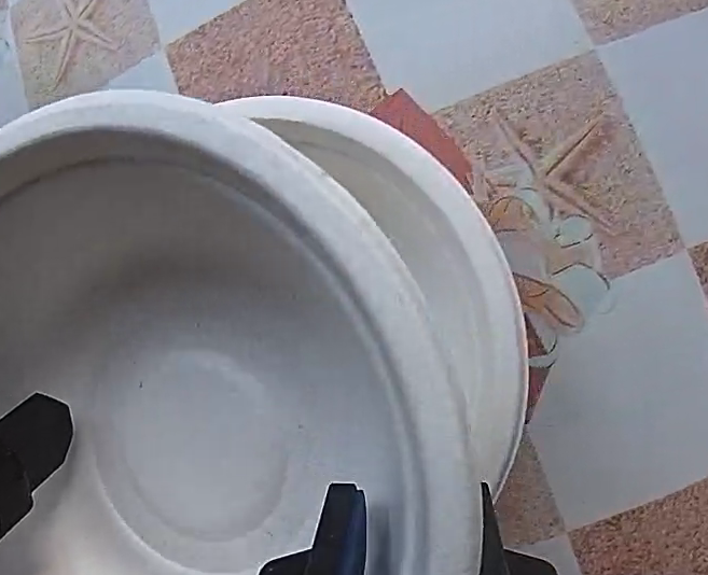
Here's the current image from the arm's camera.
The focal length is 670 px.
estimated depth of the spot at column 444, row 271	14.6 cm
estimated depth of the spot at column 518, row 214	18.7 cm
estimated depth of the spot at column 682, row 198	17.4 cm
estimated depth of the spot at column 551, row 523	18.3 cm
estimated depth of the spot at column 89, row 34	22.6 cm
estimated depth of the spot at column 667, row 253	17.5 cm
